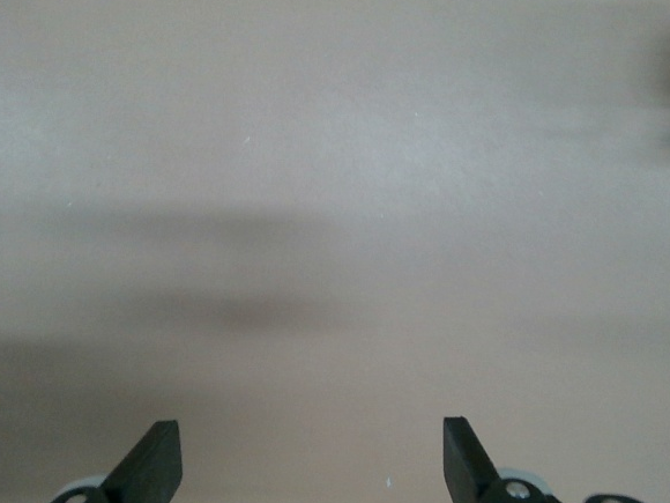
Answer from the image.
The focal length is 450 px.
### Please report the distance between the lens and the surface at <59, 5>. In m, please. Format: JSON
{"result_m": 0.41}

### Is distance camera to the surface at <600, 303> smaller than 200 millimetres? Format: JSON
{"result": false}

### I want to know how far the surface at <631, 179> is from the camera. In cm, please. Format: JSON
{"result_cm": 45}

